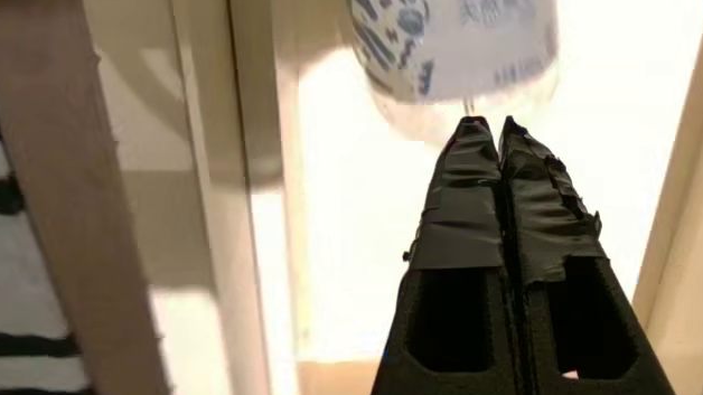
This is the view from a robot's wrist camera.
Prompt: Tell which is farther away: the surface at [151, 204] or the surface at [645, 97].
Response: surface at [645, 97]

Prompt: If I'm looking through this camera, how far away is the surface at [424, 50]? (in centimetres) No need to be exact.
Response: 21

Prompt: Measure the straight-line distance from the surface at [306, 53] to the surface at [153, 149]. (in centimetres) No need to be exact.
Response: 10

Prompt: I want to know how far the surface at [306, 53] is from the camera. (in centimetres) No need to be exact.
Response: 27

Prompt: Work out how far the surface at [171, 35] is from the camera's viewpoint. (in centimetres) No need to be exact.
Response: 18

